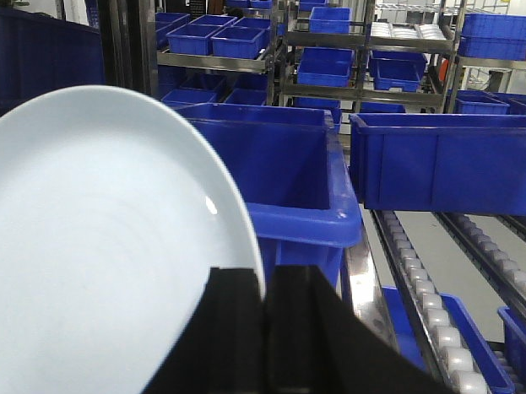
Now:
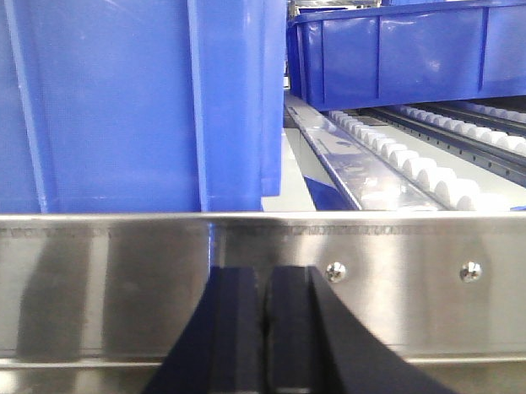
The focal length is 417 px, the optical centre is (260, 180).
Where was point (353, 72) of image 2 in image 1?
[409, 180]
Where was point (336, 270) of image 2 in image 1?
out of view
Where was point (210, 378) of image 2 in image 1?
on the gripper
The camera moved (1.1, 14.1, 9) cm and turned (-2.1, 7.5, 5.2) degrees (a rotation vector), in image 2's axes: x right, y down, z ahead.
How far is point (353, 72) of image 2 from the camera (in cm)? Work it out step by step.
Same point in image 1: (409, 180)
Lens distortion: small
With the camera's turn undone = (409, 180) rotated by (2.1, -7.5, -5.2) degrees = (349, 154)
Shift in y = 154 - 72 = 82 px
Pixels from centre = 154 - 180 = -26 px
Depth = (focal length · move down - pixels from centre · move ahead) / shift = (417 · 14.1 - (-26) · 9) / 82 = (5879.7 - (-234)) / 82 = 6113.7 / 82 = 74.6 cm
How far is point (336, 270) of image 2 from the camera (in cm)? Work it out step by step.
Same point in image 1: out of view, so can't triangulate
Depth ≈ 19.5 cm
